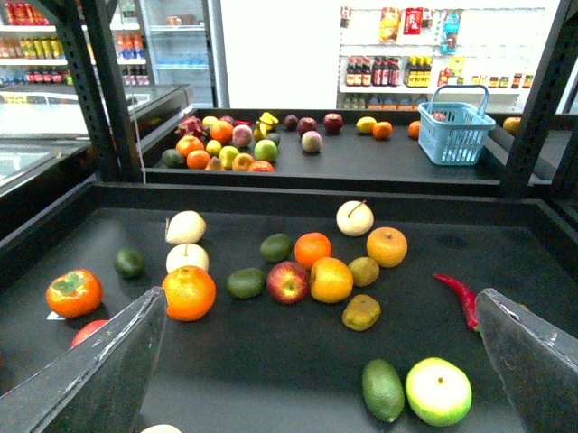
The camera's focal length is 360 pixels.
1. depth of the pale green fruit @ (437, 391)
477 mm
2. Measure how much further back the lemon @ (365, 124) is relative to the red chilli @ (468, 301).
859 mm
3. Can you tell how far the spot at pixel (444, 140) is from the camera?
1185 mm
